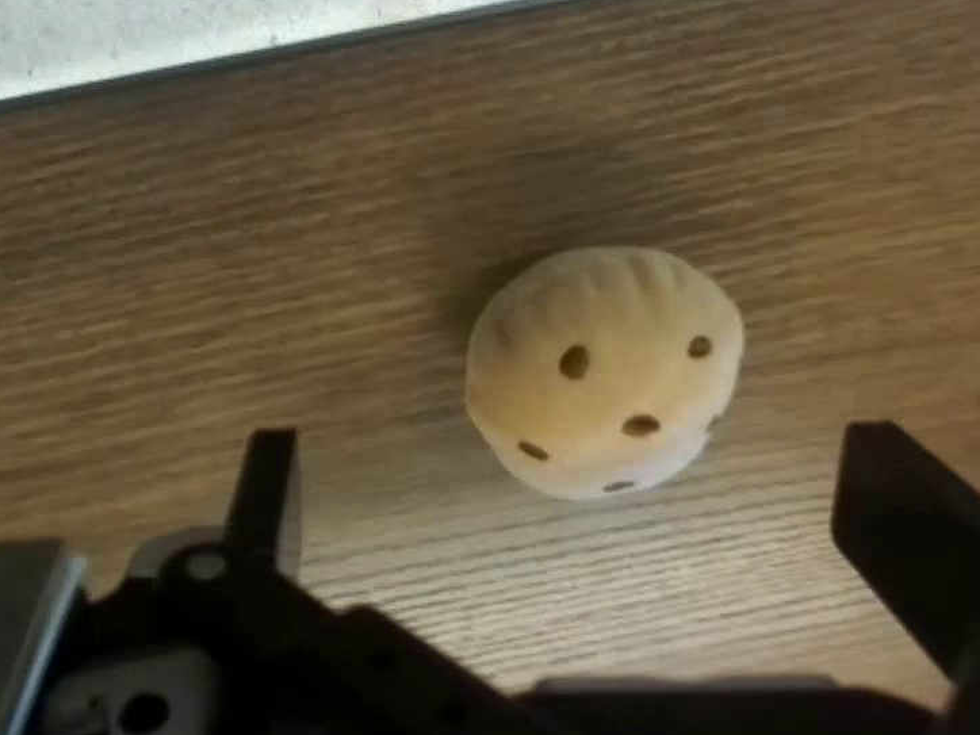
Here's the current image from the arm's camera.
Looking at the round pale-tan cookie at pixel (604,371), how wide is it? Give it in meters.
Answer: About 0.049 meters across.
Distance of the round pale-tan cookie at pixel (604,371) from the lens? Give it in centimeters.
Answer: Approximately 17.0 centimeters.
